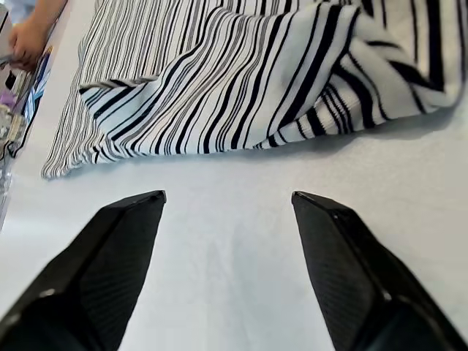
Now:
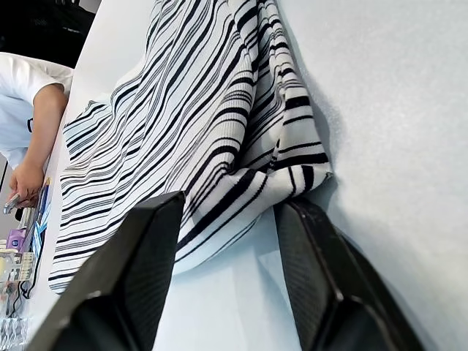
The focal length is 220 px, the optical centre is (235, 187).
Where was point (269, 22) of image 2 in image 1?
out of view
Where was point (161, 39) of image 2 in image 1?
out of view
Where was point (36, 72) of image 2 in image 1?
out of view
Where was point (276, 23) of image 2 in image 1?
out of view
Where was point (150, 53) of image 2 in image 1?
out of view
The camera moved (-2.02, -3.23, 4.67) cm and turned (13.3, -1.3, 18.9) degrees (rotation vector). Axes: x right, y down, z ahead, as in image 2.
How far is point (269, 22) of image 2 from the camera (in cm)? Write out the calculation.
Match in image 1: out of view, so can't triangulate
Estimated depth ≈ 11.4 cm
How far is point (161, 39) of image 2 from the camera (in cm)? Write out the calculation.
Match in image 1: out of view, so can't triangulate
Estimated depth ≈ 21.2 cm
